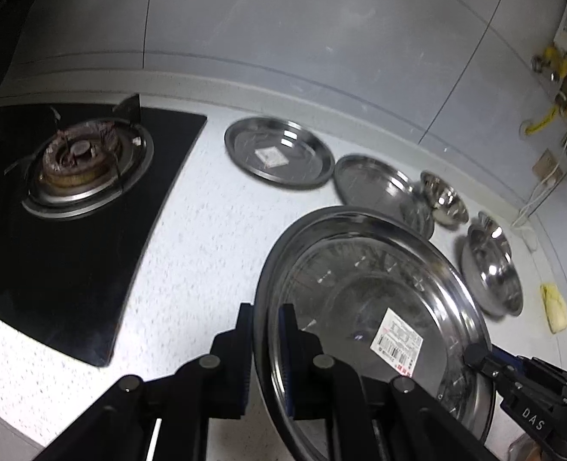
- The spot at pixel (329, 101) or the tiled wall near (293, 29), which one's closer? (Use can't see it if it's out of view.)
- the tiled wall near (293, 29)
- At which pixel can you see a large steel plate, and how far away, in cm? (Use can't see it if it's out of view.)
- (365, 295), 16.9 cm
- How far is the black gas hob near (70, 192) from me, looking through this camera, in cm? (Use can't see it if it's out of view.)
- 23.0 cm
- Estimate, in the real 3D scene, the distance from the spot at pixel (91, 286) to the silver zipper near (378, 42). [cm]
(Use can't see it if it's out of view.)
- can't see it
